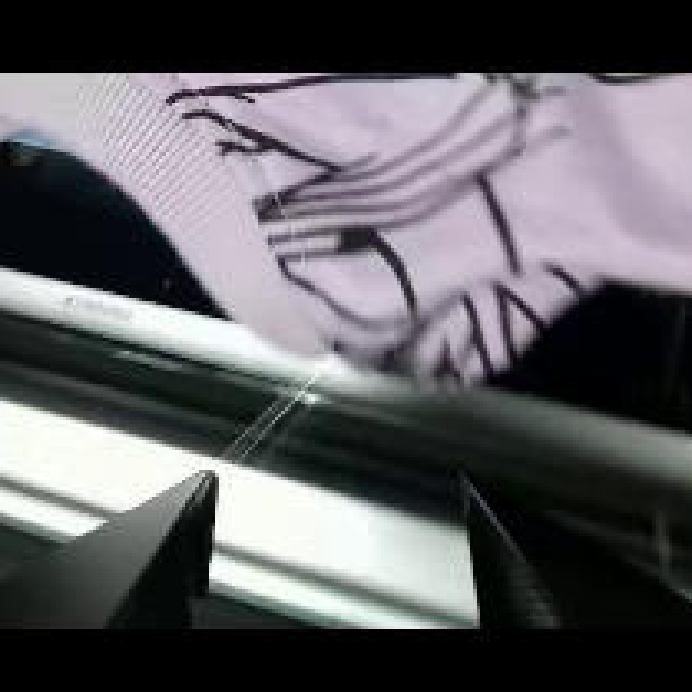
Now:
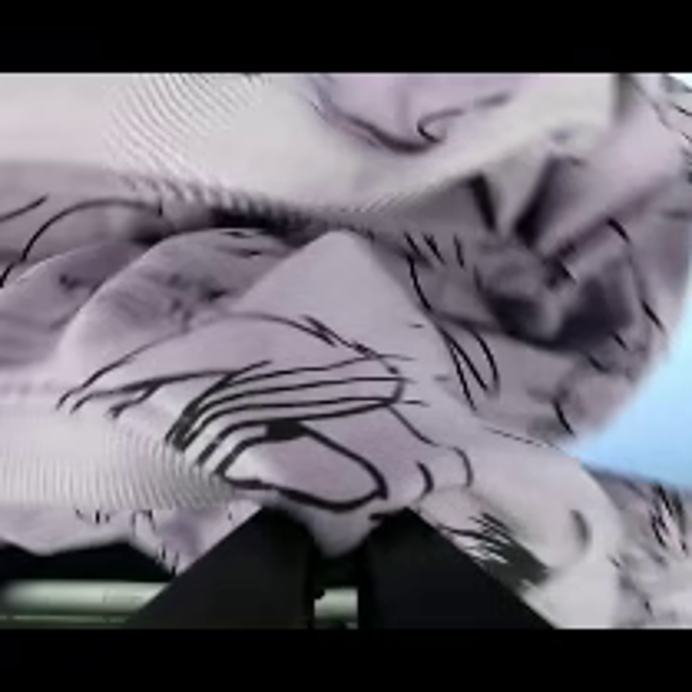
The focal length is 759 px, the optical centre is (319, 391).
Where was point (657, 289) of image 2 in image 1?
out of view
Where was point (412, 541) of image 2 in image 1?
on the gripper
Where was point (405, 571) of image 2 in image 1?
on the gripper
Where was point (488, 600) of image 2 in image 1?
on the gripper
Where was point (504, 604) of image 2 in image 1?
on the gripper
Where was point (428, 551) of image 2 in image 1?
on the gripper
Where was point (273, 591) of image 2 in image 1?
on the gripper
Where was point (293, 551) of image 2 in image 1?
on the gripper
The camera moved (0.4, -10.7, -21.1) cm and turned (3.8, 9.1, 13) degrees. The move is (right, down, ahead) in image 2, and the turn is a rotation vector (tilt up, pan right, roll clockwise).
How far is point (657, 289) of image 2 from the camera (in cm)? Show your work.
Same point in image 1: out of view, so can't triangulate
Estimated depth ~ 33.3 cm
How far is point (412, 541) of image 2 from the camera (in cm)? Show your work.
Same point in image 1: it moves with the camera, so can't triangulate
Estimated depth ~ 15.2 cm
